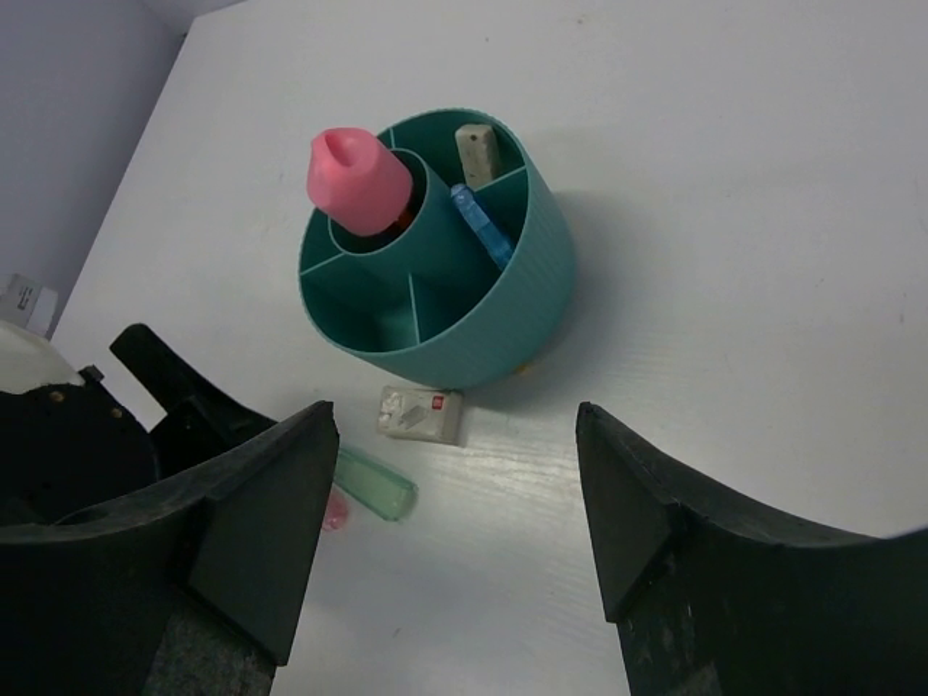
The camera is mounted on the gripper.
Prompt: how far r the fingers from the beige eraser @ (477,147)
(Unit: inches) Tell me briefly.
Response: Distance from the fingertips to the beige eraser @ (477,147): 8.0 inches.

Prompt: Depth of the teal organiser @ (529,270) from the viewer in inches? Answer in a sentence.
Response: From the viewpoint of this photo, the teal organiser @ (529,270) is 10.8 inches away.

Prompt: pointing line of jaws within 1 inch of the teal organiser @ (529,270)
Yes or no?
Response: No

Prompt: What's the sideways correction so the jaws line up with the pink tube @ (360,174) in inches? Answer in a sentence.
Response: The off-center distance of the pink tube @ (360,174) from the gripper centerline is 1.8 inches left.

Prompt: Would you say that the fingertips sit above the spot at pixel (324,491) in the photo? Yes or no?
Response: Yes.

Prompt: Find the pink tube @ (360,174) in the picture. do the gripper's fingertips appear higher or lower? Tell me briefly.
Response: In the picture, the gripper's fingertips appear lower than the pink tube @ (360,174).

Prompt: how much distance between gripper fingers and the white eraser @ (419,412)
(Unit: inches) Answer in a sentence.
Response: The Euclidean distance from the gripper fingertips to the white eraser @ (419,412) is 8.3 inches.

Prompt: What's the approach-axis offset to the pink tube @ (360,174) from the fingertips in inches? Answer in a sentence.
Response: The axial distance from the jaws to the pink tube @ (360,174) is 5.2 inches.

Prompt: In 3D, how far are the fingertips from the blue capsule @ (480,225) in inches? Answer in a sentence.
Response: The gap from the gripper tips to the blue capsule @ (480,225) is around 5.9 inches.

